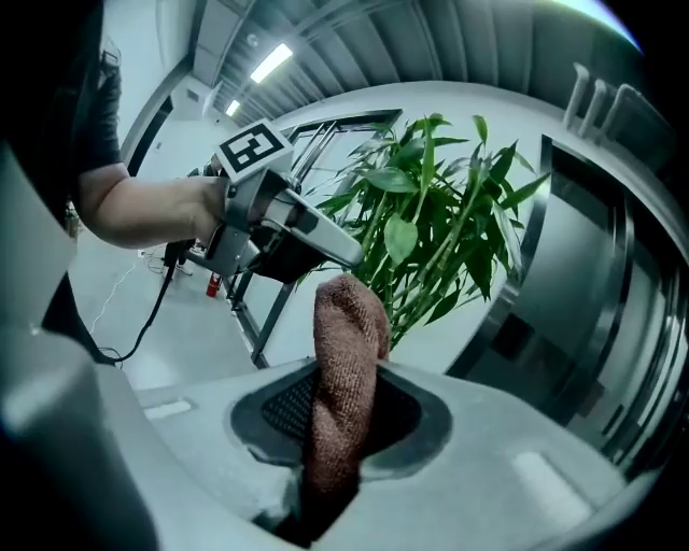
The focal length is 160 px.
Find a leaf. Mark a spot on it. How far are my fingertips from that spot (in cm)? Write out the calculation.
Where the fingertips would meet: at (336, 351), depth ≈ 10.7 cm
Leaf: at (401, 234), depth ≈ 26.7 cm
Ahead = object depth - fingertip depth = 26.7 - 10.7 = 16.0 cm
Right of the fingertips ≈ 10.1 cm
Down from the fingertips ≈ -12.3 cm
Total distance = sqrt(ahead^2 + right^2 + down^2) = sqrt(16.0^2 + 10.1^2 + (-12.3)^2) = 22.6 cm
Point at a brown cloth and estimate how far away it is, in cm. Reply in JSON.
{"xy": [350, 320], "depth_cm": 9.1}
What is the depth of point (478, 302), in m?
0.62
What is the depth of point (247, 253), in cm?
14.0
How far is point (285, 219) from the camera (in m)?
0.14
